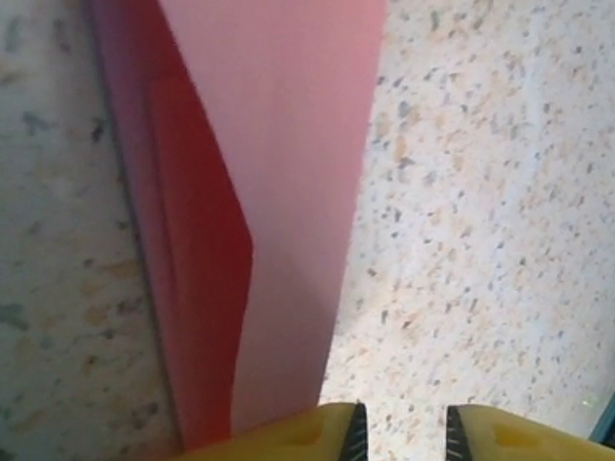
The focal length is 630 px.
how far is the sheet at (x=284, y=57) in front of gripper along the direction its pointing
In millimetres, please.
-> 10 mm
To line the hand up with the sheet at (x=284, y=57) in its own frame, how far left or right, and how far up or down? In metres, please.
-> left 0.015 m and up 0.053 m
